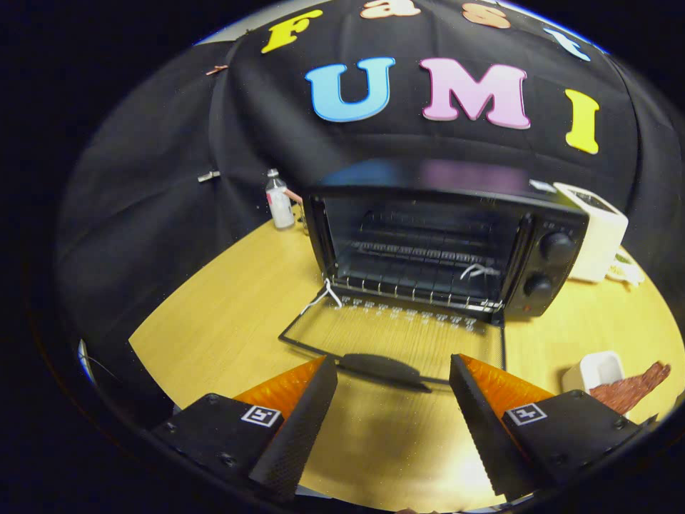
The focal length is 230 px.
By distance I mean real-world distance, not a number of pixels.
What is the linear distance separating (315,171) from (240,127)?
41.5 cm

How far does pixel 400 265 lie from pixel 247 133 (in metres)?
0.854

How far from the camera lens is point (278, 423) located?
0.065 m

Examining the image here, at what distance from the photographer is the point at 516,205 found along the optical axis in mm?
163

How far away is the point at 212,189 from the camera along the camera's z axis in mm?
810

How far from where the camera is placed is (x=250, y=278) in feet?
1.502

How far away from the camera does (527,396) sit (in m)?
0.061

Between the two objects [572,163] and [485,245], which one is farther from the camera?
[572,163]

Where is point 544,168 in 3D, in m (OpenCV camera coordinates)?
(0.626, -0.353, 0.489)

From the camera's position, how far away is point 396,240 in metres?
0.368

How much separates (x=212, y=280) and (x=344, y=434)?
1.504 feet

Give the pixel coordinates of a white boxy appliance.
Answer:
(596, 232)

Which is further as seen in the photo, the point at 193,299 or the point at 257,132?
the point at 257,132

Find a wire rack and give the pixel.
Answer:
(421, 282)

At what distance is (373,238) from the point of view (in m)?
0.381

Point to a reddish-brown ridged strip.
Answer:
[632,389]

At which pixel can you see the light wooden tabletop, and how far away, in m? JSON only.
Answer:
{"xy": [214, 321], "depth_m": 0.360}

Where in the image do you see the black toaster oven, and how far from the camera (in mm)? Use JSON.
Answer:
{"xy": [446, 243], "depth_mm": 342}

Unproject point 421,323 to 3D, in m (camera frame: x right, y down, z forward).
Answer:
(0.100, 0.099, 0.279)

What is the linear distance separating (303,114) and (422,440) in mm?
978

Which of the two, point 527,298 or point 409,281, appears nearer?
point 527,298

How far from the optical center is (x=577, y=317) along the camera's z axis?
20.1 centimetres

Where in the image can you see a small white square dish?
(596, 371)
